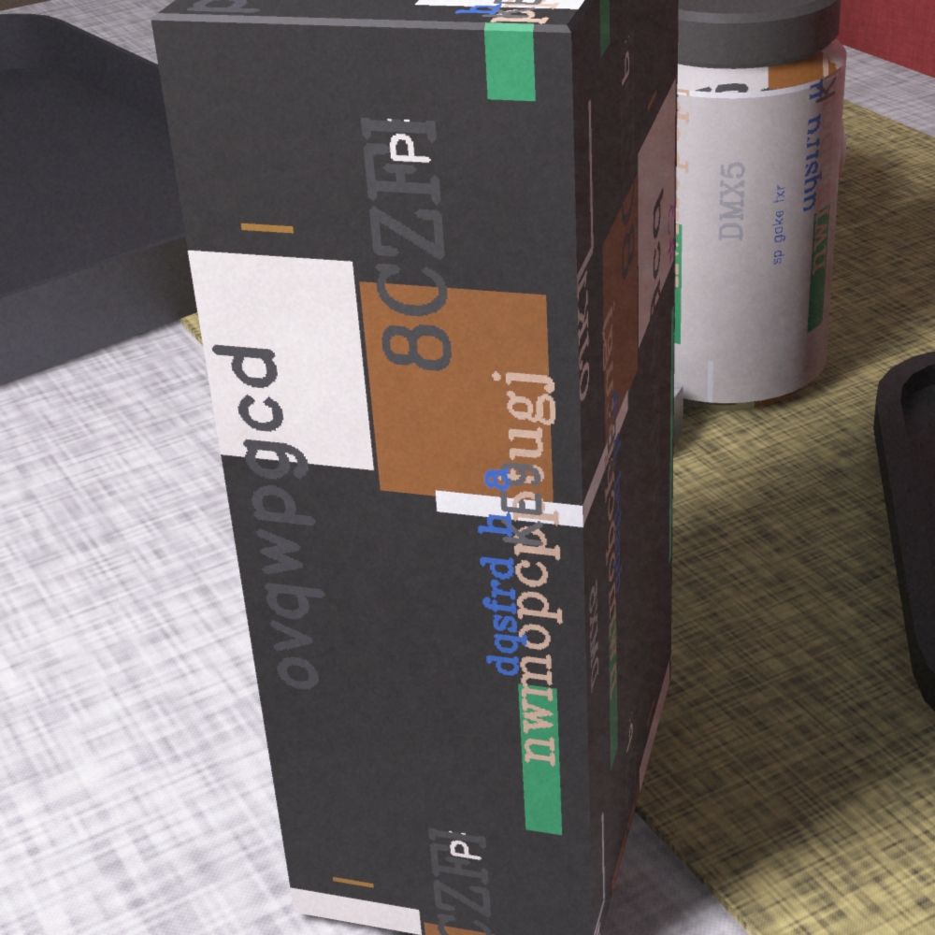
I'd like to know the distance between the jar at (755, 196) and point (664, 167). Give it in centimetres.
Answer: 15.3 centimetres
Who's farther from the camera here, point (453, 59) or the jar at (755, 196)?
Answer: the jar at (755, 196)
How far into the scene is point (256, 798), counting from the camera (centimetres)?
Answer: 37.4 centimetres
